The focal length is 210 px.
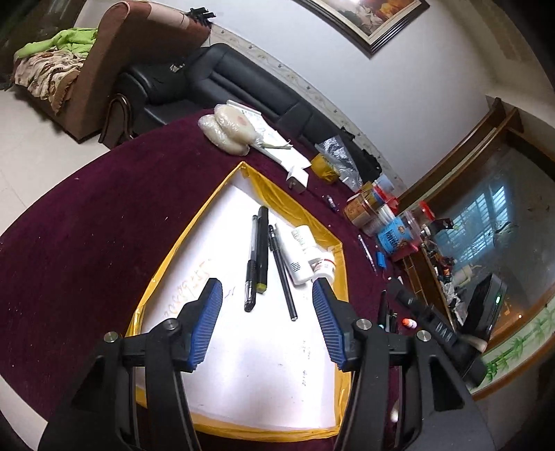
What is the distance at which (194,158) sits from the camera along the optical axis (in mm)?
303

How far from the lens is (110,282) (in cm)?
13.8

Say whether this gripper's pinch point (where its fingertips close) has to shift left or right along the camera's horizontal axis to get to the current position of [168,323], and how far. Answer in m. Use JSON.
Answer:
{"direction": "left", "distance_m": 0.039}

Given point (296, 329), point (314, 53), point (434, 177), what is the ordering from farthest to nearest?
1. point (434, 177)
2. point (314, 53)
3. point (296, 329)

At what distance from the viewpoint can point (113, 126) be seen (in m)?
0.935

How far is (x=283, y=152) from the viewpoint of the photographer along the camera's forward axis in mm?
572

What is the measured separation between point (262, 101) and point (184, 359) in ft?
5.134

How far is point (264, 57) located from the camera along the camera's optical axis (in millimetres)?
1287

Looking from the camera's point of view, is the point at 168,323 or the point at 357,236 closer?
the point at 168,323

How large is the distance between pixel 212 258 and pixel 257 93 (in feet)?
4.707

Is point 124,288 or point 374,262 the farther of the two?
point 374,262

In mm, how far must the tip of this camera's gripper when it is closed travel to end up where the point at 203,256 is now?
110

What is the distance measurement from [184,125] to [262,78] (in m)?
1.261

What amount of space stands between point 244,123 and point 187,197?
0.238 meters

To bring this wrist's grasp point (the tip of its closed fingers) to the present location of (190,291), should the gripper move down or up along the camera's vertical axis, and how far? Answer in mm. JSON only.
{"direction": "down", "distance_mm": 23}

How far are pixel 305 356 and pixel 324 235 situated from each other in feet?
0.682

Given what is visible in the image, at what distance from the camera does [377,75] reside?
123.5 cm

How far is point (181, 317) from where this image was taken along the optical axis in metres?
0.080

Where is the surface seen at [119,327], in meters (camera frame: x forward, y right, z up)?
(0.123, -0.112, -0.076)

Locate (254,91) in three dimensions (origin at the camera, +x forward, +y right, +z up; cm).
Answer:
(127.2, -8.6, 95.3)

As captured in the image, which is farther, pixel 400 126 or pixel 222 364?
pixel 400 126

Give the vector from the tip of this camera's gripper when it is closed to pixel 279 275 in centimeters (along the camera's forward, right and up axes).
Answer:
(14.6, 1.7, -2.6)

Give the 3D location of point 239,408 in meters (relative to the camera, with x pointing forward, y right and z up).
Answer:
(0.138, -0.024, -0.158)

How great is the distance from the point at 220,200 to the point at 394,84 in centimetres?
188.1

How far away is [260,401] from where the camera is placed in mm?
153

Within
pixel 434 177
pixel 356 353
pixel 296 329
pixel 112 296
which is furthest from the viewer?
pixel 434 177

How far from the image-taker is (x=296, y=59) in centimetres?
127.5
